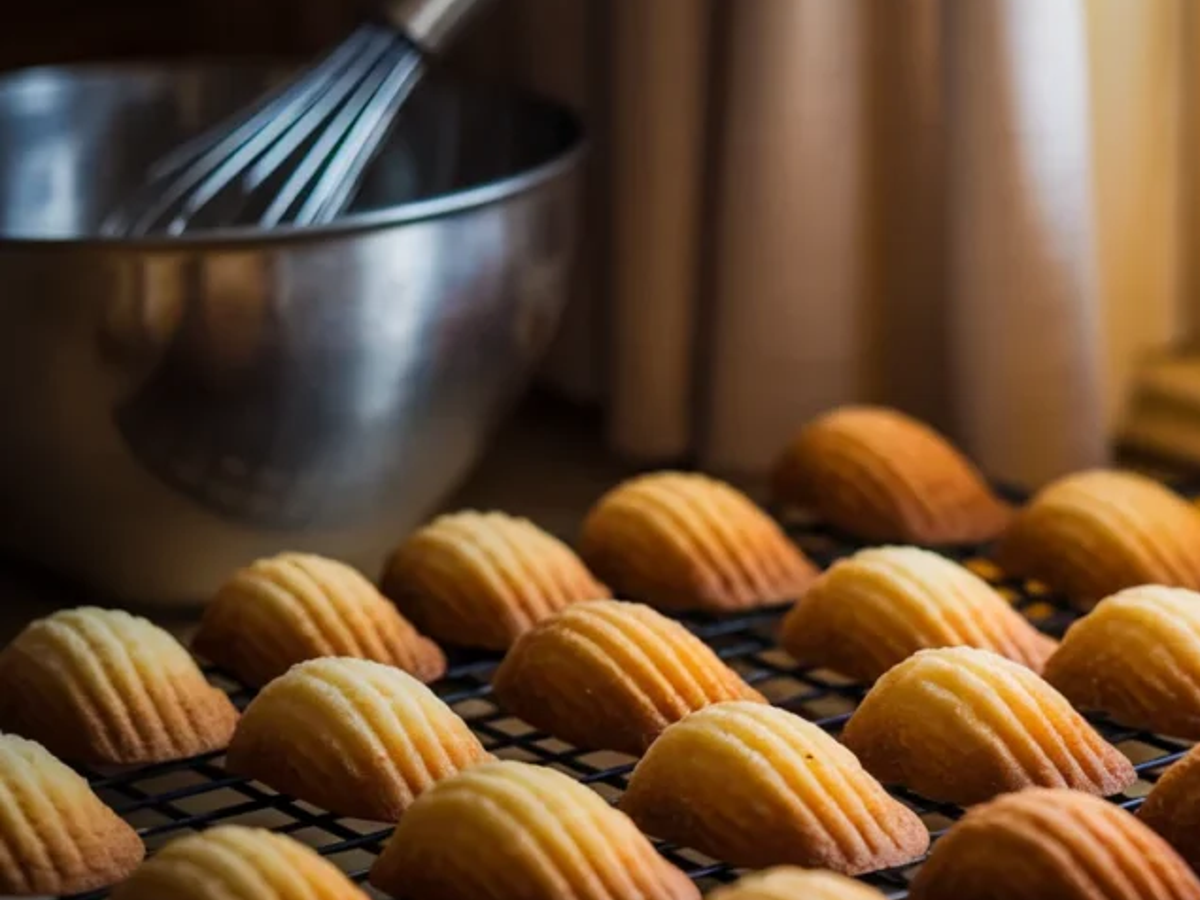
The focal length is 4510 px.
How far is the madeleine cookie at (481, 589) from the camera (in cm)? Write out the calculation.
Edges: (381, 589), (609, 591)
True size ≈ 5.6 cm
Size in pixels = √((609 − 381)² + (591 − 589)²) = 228 px
Distance = focal length × true size ÷ size in pixels = 4510 × 5.6 ÷ 228 = 110.8 cm
